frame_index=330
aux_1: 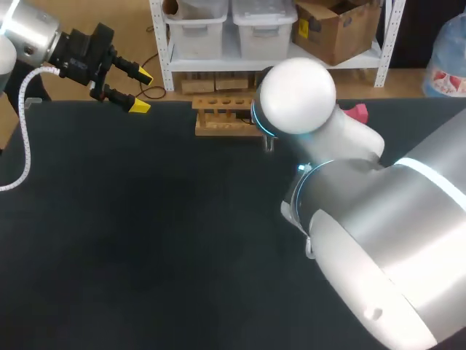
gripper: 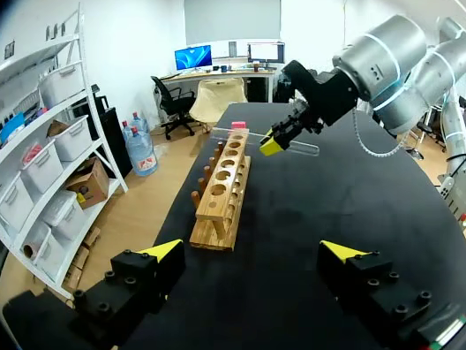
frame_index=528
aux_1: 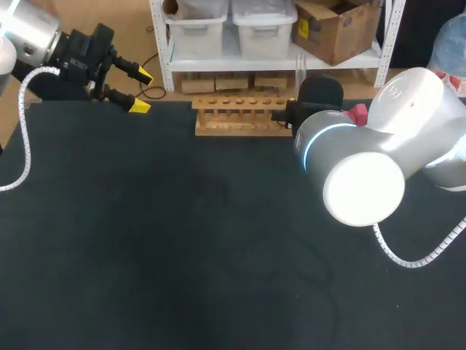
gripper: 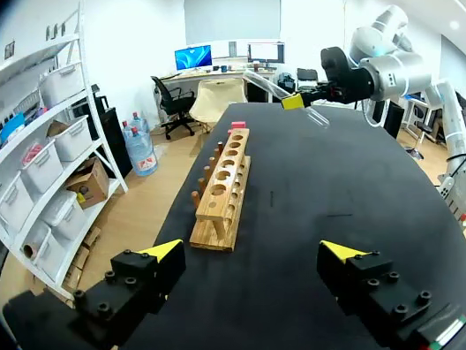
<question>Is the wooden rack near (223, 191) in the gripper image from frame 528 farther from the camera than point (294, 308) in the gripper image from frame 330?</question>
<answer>yes</answer>
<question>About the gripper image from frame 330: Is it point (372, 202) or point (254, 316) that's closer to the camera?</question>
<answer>point (254, 316)</answer>
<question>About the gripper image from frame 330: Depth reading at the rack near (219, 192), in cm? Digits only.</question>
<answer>25.7</answer>
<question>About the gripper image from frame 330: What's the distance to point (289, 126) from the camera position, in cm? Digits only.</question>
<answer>28.6</answer>
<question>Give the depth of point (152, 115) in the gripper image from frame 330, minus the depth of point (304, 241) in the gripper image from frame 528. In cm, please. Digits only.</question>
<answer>235.3</answer>
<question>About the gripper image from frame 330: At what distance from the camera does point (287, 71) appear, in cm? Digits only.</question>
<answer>23.4</answer>
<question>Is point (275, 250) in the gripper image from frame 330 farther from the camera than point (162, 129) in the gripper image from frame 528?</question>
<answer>no</answer>
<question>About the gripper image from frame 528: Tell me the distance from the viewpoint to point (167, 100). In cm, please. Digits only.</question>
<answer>196.9</answer>
